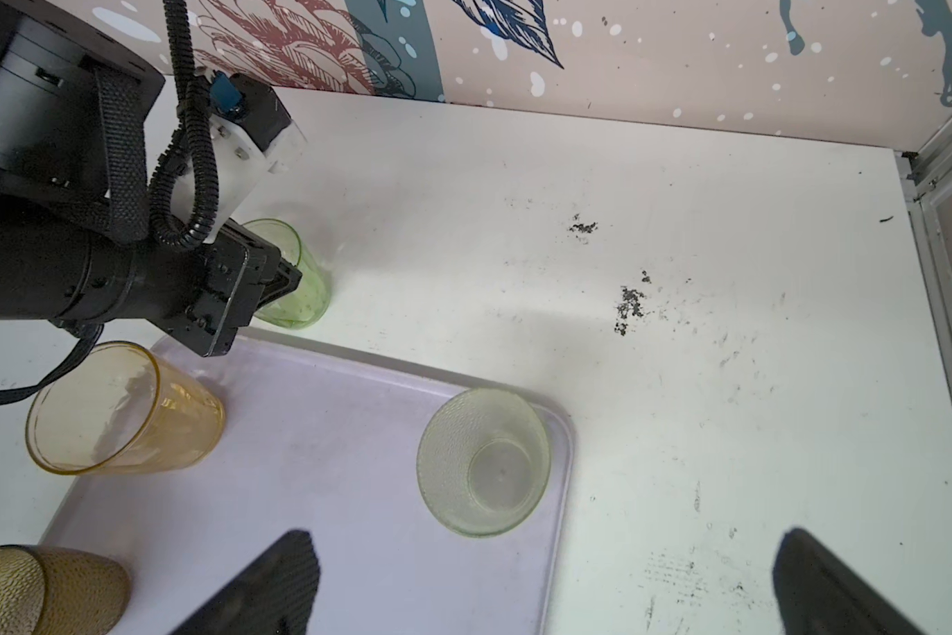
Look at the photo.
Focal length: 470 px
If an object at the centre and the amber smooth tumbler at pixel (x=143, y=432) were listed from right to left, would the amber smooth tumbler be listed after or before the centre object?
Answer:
after
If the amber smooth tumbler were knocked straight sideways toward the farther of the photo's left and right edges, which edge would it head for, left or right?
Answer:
right
